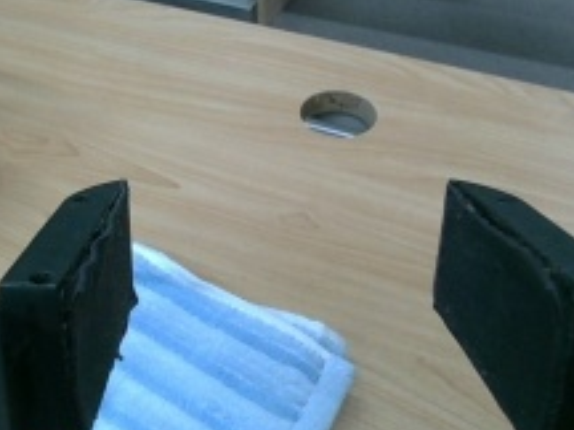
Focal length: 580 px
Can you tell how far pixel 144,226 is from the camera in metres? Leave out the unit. 0.308
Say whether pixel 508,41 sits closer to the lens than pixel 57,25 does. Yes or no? no
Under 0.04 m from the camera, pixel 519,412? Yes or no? no
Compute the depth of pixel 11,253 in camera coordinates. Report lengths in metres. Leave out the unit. 0.293
